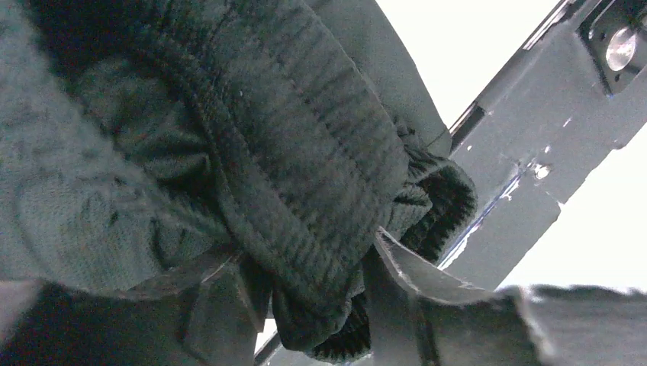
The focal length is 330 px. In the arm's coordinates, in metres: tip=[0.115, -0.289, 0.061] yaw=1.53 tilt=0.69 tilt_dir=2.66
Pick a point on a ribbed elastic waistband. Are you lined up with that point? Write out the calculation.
Ribbed elastic waistband: pixel (305, 191)
Spot straight below the gripper: (317, 223)
Gap right in the image ≈ -0.012 m
Gap up in the image ≈ 0.024 m
Image right, in the arm's axes = (cos(yaw), sin(yaw)) = (cos(1.53), sin(1.53)) = (0.041, 0.999)
Image up, in the arm's axes = (-sin(yaw), cos(yaw)) = (-0.999, 0.041)
Move = gap right × image right + gap up × image up = -0.012 × (0.041, 0.999) + 0.024 × (-0.999, 0.041) = (-0.024, -0.011) m
New position = tip + move = (0.115, -0.289) + (-0.024, -0.011) = (0.091, -0.300) m
Length of the move = √((-0.024)² + (-0.011)²) = 0.026 m
Lined up (within 0.02 m)? 0.026 ≥ 0.02, so no
